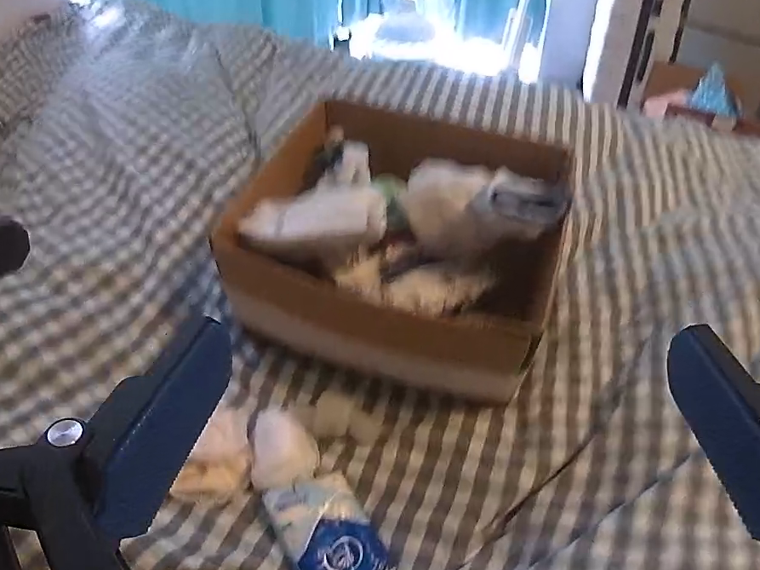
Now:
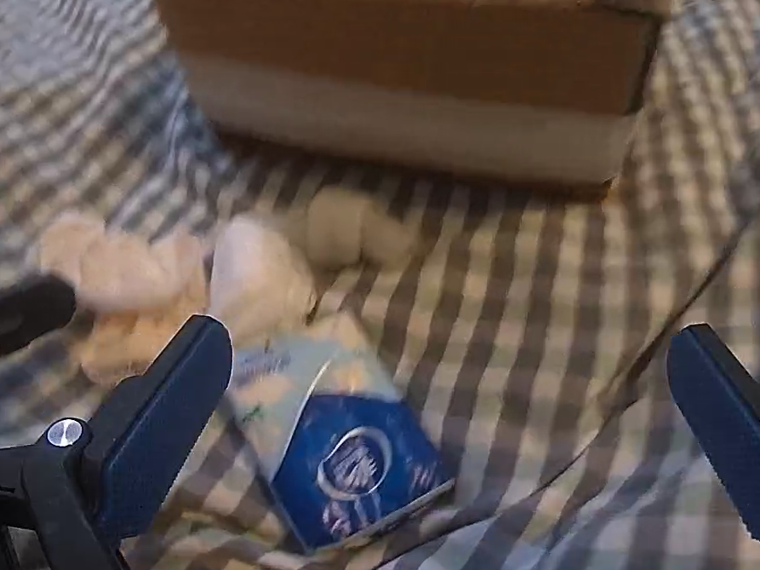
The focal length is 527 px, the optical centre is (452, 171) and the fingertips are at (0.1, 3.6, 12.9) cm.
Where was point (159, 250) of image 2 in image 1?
[221, 424]
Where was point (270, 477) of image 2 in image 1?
[295, 560]
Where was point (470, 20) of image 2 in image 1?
[421, 326]
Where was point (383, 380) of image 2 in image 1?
[359, 511]
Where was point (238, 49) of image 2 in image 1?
[273, 301]
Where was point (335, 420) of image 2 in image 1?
[333, 532]
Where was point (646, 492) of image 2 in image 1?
out of view
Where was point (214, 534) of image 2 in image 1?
out of view
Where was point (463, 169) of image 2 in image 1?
[413, 384]
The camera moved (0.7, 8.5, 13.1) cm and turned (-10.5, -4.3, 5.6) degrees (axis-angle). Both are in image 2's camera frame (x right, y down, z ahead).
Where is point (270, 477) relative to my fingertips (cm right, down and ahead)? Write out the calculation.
Same point in image 1: (295, 560)
Lens distortion: too large to triangulate
Depth by eye ≈ 13.4 cm
Right of the camera ≈ -5.6 cm
Down from the camera ≈ 9.3 cm
Offset = (right, down, depth) - fingertips = (-5.6, 9.3, 13.4) - (0.1, 3.6, 12.9) = (-5.7, 5.7, 0.5) cm
Would the fingertips close on that exact spot? no
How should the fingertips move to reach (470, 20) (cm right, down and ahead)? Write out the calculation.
Same point in image 1: (421, 326)
Lens distortion: small
Corrected for the turn = (421, 326) rotated by (10.5, 4.3, -5.6) degrees = (471, 226)
Shift in y = 226 - 20 = 206 px
Pixels from centre = 226 - 171 = 55 px
Depth = (focal length * move down - pixels from centre * move ahead) / shift = (527 * 8.5 - 55 * 13.1) / 206 = (4479.5 - 720.5) / 206 = 3759 / 206 = 18.2 cm
Right of the camera ≈ 0.6 cm
Down from the camera ≈ -5.4 cm
Offset = (right, down, depth) - fingertips = (0.6, -5.4, 18.2) - (0.1, 3.6, 12.9) = (0.5, -9.0, 5.3) cm
Would the fingertips close on that exact spot? no
